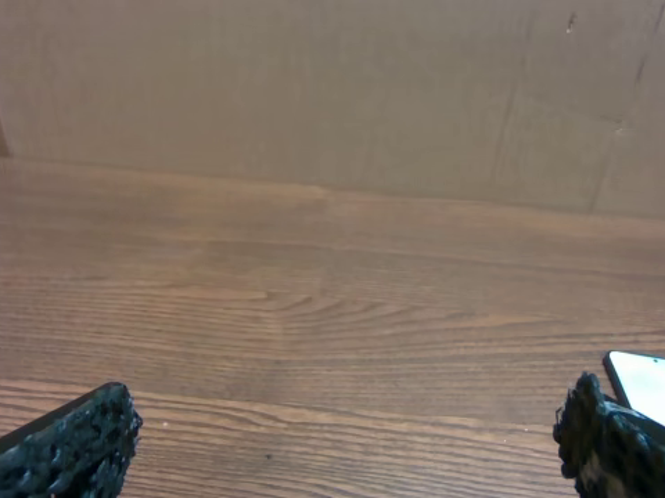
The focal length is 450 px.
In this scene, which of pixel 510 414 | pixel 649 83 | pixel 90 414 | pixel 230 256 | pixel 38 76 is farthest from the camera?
pixel 38 76

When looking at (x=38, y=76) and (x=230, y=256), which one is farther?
(x=38, y=76)

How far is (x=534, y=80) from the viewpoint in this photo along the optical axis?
21.07 inches

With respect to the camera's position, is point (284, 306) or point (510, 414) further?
point (284, 306)

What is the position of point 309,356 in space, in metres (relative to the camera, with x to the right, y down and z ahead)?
(-0.017, 0.081, 0.340)

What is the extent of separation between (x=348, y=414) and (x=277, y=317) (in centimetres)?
11.2

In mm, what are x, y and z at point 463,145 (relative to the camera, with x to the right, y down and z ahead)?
(172, -135, 581)

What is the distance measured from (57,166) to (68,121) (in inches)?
2.55

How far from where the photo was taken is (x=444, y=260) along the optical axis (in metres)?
0.47

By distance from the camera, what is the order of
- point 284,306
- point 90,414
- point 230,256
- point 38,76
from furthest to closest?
1. point 38,76
2. point 230,256
3. point 284,306
4. point 90,414

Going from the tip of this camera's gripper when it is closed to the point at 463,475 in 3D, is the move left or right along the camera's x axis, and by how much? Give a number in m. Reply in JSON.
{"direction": "right", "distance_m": 0.073}

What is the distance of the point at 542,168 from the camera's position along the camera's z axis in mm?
584

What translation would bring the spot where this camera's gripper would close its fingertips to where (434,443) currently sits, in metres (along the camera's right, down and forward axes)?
(0.060, 0.088, 0.183)

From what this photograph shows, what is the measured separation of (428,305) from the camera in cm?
40.2

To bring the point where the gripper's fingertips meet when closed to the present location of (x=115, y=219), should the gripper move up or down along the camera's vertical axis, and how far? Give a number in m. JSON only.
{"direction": "up", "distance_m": 0.067}

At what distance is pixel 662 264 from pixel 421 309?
309mm

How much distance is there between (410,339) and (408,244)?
0.16 metres

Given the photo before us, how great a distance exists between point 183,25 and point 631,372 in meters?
0.59

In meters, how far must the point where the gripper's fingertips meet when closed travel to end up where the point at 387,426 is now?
0.21

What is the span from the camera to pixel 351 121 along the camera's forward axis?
1.904 feet

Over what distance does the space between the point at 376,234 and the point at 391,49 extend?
0.23m

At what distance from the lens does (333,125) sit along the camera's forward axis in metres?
0.58

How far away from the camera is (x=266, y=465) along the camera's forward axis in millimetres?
262

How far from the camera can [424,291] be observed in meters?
0.42

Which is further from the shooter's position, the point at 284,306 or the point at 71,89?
the point at 71,89

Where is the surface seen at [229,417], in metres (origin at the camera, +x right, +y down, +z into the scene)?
(-0.065, 0.107, 0.290)

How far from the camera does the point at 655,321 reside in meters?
0.40
